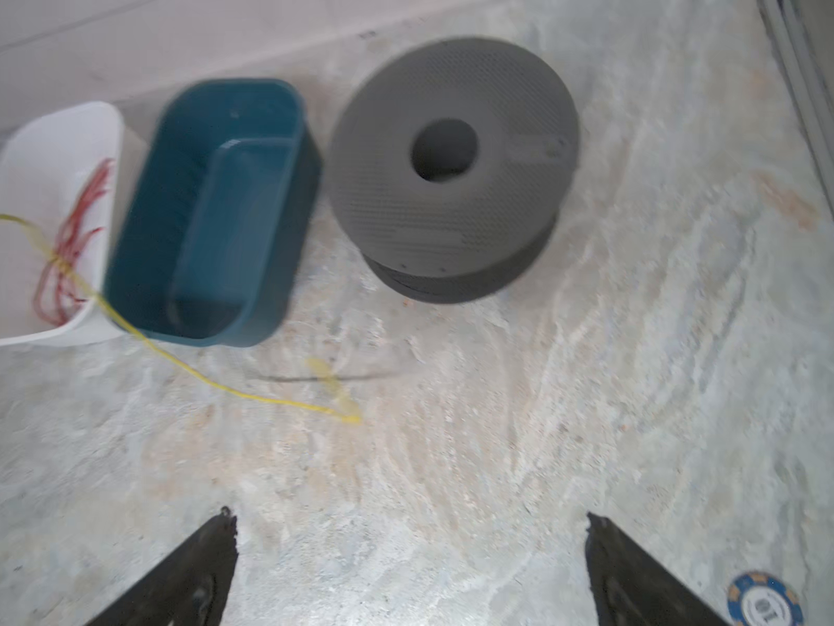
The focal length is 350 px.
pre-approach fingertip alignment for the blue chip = 10 in to the right / 7 in down
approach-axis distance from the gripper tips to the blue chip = 3 in
